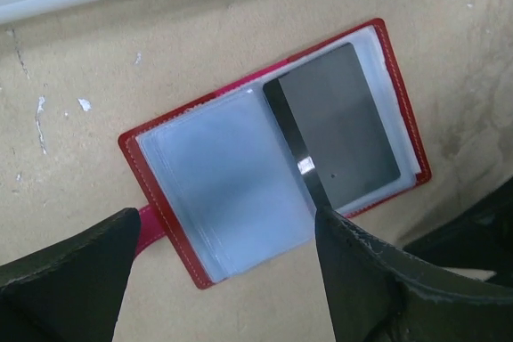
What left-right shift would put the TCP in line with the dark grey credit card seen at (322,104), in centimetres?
I'd say 5 centimetres to the right.
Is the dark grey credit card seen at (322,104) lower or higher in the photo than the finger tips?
In the photo, the dark grey credit card seen at (322,104) appears higher than the finger tips.
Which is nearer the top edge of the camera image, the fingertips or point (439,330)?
The fingertips are closer to the top edge than point (439,330).
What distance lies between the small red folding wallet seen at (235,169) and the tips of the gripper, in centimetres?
That's about 5 centimetres.
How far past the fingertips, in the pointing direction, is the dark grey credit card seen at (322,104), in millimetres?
69 millimetres in the pointing direction.
